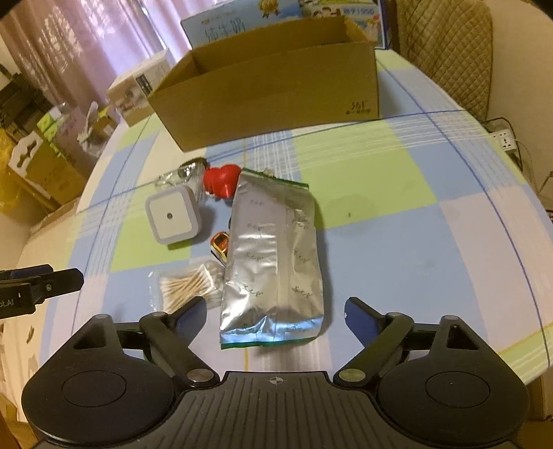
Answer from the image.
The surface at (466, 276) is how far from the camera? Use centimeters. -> 19.3cm
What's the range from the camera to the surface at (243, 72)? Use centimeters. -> 28.5cm
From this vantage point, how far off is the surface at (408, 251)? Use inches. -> 8.9in
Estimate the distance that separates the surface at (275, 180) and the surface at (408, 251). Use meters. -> 0.162m
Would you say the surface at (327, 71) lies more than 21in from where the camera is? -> No
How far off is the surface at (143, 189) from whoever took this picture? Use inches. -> 15.7in
